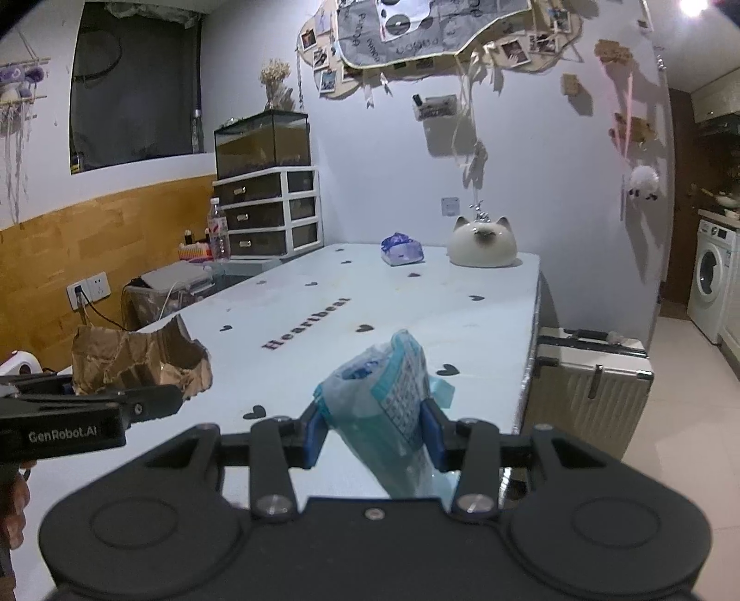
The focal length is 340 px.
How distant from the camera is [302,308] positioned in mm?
641

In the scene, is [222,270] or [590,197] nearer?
[590,197]

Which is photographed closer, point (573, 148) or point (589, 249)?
point (573, 148)

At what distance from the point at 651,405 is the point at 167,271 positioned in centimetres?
220.5

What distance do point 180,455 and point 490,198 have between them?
1.01 metres

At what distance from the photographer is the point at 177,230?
1.21 metres

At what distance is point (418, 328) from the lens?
1.717 ft

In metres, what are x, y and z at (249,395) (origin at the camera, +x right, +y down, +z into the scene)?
(-0.154, 0.089, 0.386)

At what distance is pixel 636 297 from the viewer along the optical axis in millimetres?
804

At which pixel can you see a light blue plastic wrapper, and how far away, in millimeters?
[393,407], 115 millimeters

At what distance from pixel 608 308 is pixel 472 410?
0.80m

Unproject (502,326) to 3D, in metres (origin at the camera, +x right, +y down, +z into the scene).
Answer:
(0.194, 0.009, 0.509)

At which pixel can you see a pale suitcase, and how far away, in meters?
(588, 384), 0.753 meters

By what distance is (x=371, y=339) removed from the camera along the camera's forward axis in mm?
503

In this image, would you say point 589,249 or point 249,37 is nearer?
point 589,249

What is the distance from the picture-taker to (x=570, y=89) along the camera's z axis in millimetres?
675

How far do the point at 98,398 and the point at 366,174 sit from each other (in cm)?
108.4

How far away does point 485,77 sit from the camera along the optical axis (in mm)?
771

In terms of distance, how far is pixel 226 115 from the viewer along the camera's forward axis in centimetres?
120.8
